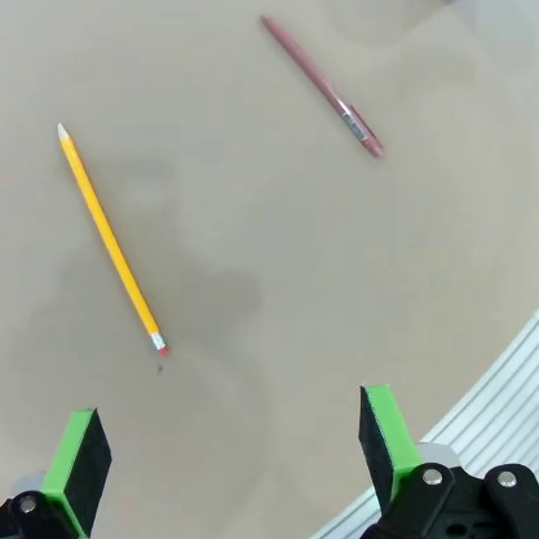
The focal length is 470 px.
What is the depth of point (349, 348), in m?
0.372
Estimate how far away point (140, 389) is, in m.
0.351
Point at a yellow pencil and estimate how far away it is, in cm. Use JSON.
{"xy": [74, 159], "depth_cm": 31.1}
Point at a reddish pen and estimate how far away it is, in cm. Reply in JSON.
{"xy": [344, 107], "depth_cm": 33.8}
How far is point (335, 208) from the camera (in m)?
0.352
